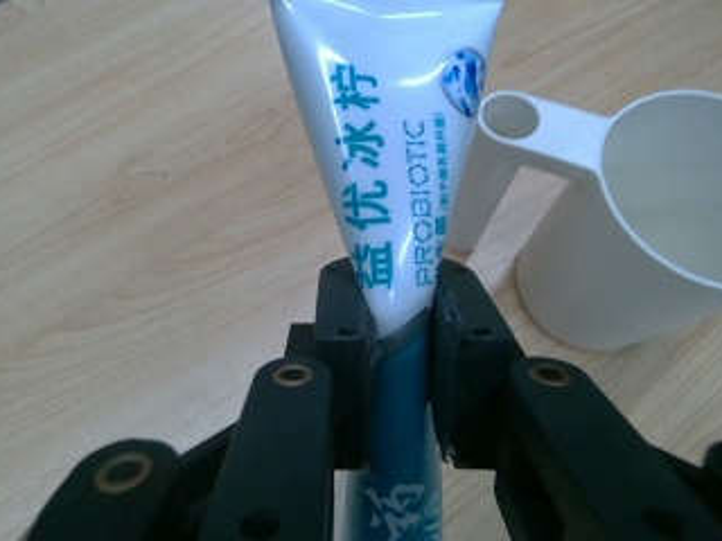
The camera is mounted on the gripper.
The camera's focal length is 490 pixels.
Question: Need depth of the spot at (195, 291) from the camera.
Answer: 24.5 cm

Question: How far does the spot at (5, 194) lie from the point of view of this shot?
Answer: 26.4 cm

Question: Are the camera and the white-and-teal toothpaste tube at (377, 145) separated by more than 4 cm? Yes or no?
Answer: yes

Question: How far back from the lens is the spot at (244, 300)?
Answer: 24.4 cm

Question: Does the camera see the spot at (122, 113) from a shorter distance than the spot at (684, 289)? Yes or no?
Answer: no

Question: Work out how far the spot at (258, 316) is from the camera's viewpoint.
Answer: 24.2 cm

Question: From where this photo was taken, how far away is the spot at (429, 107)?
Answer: 7.9 cm

